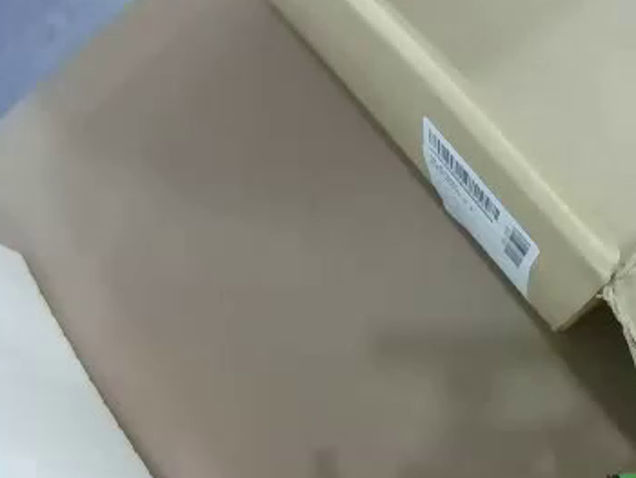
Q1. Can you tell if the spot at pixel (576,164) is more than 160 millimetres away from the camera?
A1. yes

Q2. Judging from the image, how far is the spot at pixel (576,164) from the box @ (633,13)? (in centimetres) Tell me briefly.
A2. The box @ (633,13) lies at a distance from the spot at pixel (576,164) of about 8 centimetres.

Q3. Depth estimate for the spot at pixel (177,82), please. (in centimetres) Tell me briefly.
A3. From where the picture was taken, the spot at pixel (177,82) is about 32 centimetres away.

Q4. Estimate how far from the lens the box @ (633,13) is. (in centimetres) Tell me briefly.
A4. From the lens, the box @ (633,13) is about 27 centimetres away.

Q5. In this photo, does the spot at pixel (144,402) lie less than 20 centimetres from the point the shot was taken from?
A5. no

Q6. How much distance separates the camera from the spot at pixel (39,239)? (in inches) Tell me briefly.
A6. Along the camera's viewing axis, the spot at pixel (39,239) is 13 inches out.

